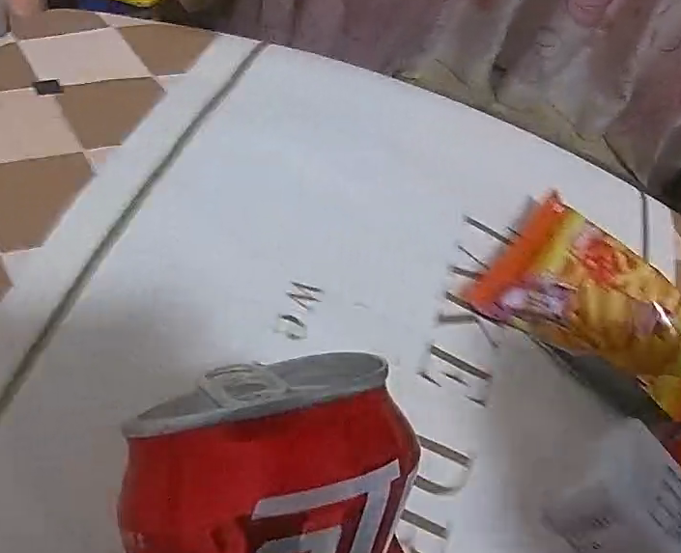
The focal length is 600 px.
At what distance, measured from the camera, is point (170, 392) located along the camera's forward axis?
0.180m

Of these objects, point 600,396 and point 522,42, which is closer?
point 600,396

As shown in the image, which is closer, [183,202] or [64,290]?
[64,290]

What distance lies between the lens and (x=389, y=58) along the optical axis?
3.020ft

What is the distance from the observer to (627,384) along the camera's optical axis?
22.2 cm

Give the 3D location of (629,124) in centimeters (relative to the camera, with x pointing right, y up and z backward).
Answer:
(59.9, 34.4, -110.5)

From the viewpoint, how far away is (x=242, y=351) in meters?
0.196

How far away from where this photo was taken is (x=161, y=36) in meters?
0.285

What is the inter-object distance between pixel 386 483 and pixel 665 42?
1.195 m

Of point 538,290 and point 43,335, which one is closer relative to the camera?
point 43,335

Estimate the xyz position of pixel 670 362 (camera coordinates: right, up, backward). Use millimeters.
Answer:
(129, -25, -203)

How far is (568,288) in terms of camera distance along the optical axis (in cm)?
22.0

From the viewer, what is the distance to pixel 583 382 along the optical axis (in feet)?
0.753

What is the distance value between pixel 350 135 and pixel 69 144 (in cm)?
12.4

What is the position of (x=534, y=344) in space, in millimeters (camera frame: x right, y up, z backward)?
(80, -24, -233)

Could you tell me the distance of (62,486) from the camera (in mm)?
154

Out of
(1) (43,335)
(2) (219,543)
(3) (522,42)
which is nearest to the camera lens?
(2) (219,543)

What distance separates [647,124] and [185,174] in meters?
1.119

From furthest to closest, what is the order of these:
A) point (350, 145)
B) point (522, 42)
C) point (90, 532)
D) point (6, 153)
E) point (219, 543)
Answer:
point (522, 42) > point (350, 145) > point (6, 153) > point (90, 532) > point (219, 543)

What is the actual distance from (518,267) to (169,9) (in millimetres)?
788

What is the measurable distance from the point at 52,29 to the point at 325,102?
151mm

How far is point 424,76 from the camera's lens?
109.7 centimetres

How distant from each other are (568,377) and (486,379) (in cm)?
4.1
